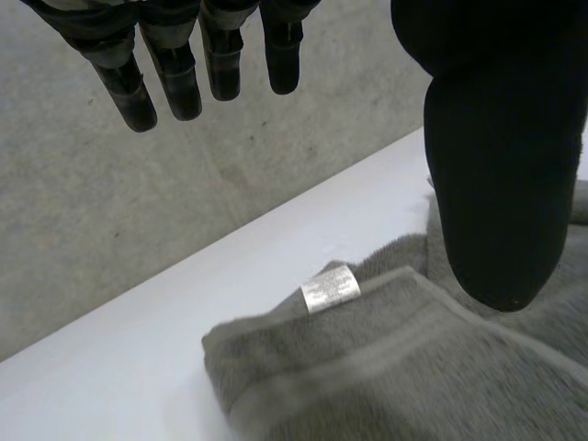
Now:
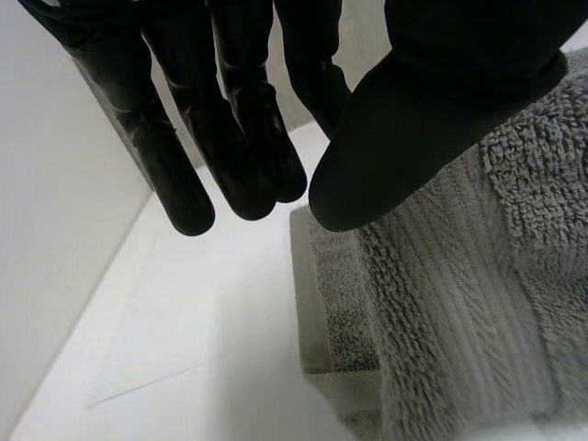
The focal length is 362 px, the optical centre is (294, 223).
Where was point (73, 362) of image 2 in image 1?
out of view
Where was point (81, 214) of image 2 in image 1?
out of view
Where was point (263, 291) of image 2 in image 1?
out of view
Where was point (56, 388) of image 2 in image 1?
out of view
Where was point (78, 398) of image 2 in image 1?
out of view
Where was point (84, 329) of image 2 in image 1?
out of view
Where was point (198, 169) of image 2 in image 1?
[4, 362]
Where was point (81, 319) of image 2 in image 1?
out of view
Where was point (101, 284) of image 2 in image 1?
out of view
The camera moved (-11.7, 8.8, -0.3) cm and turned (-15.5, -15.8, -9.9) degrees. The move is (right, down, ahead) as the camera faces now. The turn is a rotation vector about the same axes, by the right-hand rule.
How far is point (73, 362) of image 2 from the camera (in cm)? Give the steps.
Same point in image 1: out of view, so can't triangulate
Depth: about 34.3 cm
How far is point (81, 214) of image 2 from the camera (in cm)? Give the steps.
Same point in image 1: out of view, so can't triangulate
Depth: about 49.0 cm
